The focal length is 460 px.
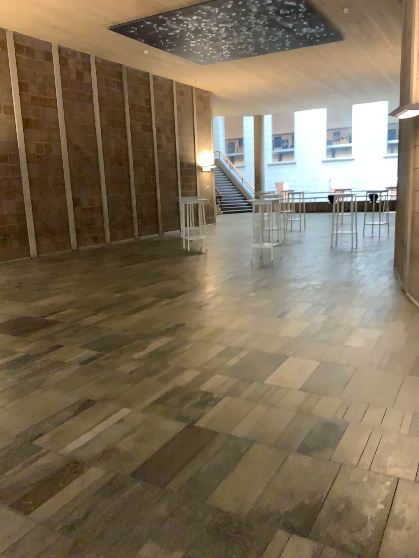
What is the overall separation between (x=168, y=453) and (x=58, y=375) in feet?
4.99

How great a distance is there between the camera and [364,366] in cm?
374

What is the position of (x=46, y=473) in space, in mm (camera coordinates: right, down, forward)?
(-881, 1048, 2479)

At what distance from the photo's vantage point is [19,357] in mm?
4148

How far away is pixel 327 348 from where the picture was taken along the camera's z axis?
13.6 ft

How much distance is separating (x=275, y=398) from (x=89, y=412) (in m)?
1.28

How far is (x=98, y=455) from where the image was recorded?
2.62m

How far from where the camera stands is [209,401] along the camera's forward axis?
3250mm

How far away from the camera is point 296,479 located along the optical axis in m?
2.36

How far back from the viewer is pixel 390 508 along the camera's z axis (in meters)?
2.13

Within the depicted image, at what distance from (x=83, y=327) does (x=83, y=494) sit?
278cm

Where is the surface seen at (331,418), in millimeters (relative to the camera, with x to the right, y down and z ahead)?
(773, 900, 2951)

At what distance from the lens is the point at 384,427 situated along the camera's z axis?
111 inches

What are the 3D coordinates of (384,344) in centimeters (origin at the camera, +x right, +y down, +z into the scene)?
(157, 61, 419)

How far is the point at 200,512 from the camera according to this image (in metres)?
2.14

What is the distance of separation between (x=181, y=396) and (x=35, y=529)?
4.58 feet

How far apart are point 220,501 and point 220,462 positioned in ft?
1.06
